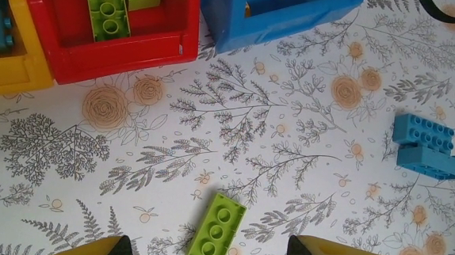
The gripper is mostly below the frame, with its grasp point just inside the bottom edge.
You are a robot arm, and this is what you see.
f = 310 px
- The small red plastic bin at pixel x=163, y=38: does the gripper go up or down in its camera picture to point straight at it?
- Camera frame says up.
- Does aligning the hand with the small red plastic bin involve moving right? Reply YES or NO.
- NO
- Looking at the gripper, is the blue brick at pixel x=415, y=131 off to its left or its right?
- Going by the photo, right.
